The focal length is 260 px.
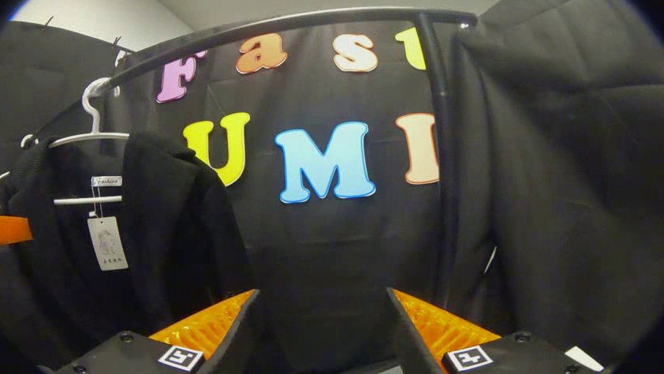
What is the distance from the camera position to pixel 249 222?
3.003ft

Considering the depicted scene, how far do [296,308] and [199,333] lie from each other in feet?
3.209

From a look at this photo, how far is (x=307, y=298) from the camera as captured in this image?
928 mm

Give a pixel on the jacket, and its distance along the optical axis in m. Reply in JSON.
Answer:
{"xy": [173, 237], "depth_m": 0.260}

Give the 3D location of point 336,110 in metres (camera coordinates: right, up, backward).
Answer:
(0.018, 0.336, -0.941)

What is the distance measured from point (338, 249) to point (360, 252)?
8.7cm

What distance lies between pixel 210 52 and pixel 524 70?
1.309 metres

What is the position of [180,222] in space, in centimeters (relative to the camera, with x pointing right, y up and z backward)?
(-18.7, -5.1, -27.1)

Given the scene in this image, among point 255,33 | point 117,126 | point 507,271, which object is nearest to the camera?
point 255,33

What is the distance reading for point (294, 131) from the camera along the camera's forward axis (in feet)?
3.061

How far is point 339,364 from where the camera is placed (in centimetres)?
95.4

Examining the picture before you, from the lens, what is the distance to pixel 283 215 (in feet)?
3.040

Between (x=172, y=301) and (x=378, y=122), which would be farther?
(x=378, y=122)

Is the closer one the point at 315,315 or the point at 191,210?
the point at 191,210

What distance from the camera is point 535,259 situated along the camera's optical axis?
587 millimetres

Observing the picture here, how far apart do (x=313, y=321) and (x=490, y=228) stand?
2.791 feet

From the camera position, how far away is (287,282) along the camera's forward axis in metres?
0.922

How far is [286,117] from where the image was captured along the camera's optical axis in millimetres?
932
